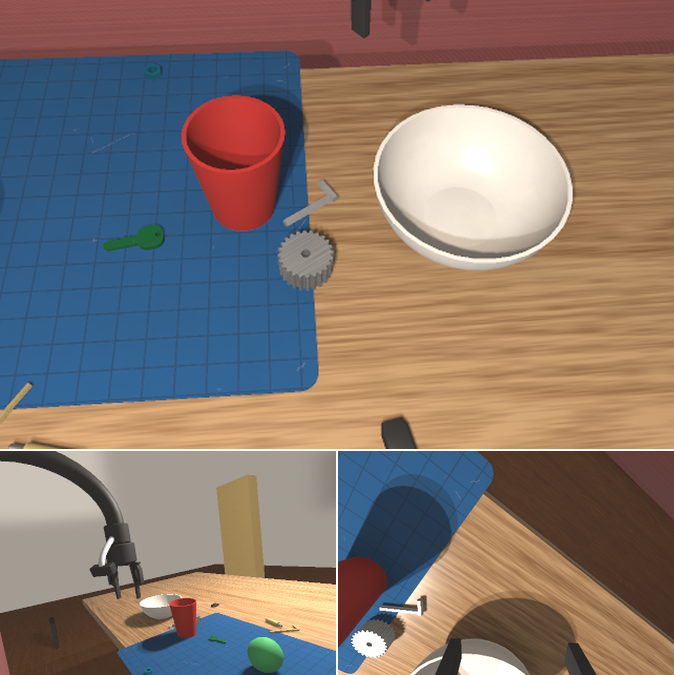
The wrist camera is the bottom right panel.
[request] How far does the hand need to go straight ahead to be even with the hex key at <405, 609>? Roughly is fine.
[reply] 10 cm
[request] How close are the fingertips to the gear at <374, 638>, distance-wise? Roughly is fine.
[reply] 18 cm
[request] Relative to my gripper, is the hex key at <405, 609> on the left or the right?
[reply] left
